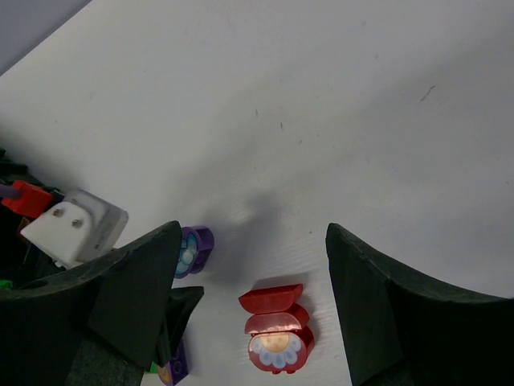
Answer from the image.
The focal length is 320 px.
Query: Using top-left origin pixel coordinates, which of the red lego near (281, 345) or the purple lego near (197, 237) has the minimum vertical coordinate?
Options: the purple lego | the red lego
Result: the purple lego
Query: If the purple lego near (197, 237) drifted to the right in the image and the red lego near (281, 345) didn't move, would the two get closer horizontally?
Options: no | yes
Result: yes
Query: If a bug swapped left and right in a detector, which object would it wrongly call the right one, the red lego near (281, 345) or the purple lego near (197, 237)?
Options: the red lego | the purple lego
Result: the purple lego
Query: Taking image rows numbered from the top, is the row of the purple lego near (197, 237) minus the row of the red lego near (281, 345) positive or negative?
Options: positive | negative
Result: negative
